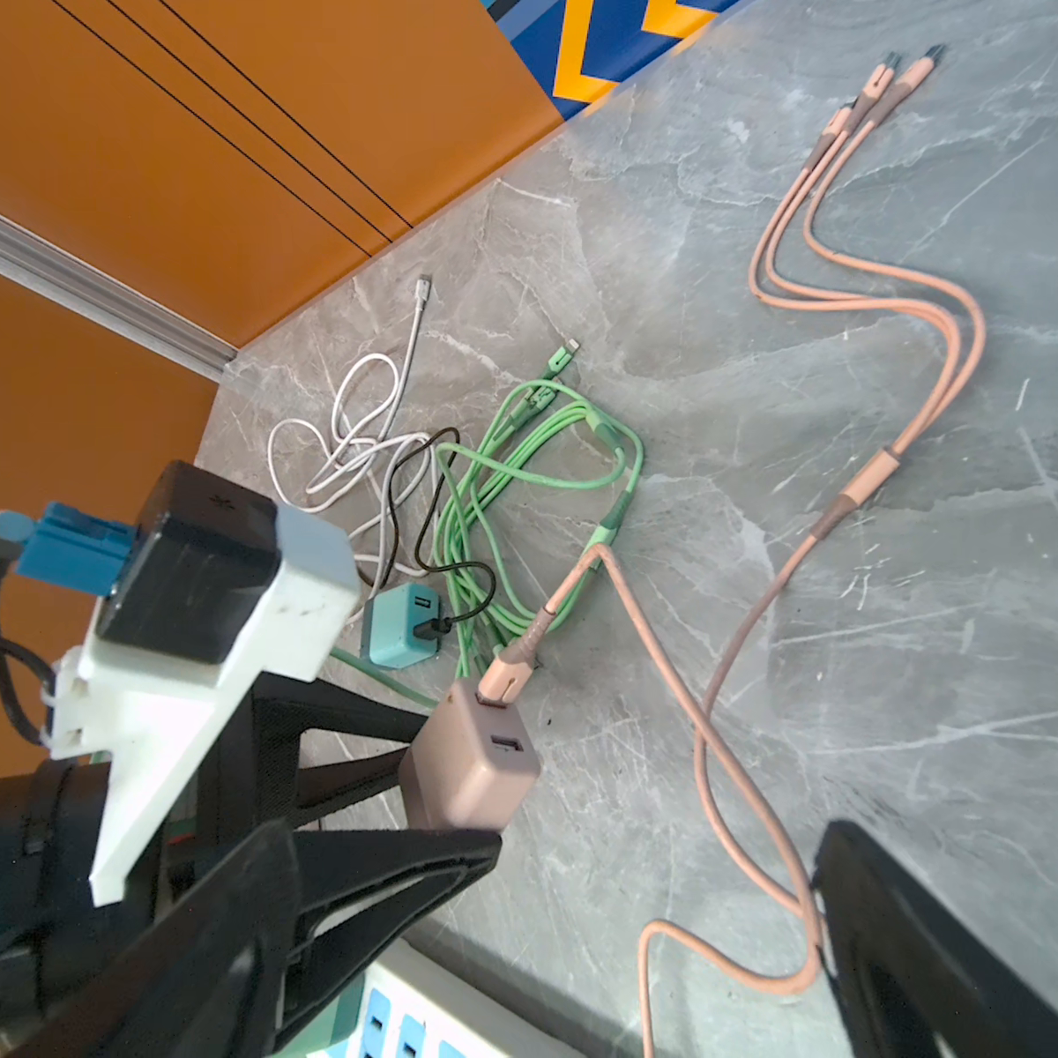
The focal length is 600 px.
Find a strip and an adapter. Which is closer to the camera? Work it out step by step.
Strip: pixel (389, 1017), depth ≈ 26.0 cm
Adapter: pixel (471, 765), depth ≈ 18.7 cm
Depths: 18.7 < 26.0
Closer to the camera: adapter
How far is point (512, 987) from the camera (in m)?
0.259
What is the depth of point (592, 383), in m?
0.350
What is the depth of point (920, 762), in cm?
19.5
